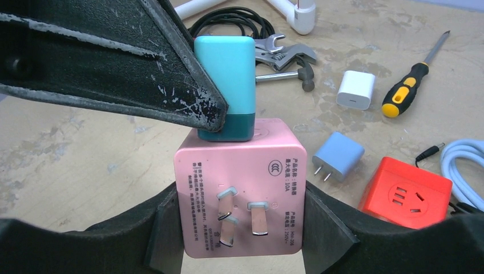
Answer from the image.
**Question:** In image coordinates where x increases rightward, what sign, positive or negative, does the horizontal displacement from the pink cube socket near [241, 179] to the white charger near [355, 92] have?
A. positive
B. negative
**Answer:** A.

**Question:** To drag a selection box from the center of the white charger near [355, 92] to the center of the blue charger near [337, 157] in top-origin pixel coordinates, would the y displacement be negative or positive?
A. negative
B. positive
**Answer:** B.

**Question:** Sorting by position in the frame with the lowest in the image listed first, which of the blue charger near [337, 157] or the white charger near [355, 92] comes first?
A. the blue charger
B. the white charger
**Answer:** A.

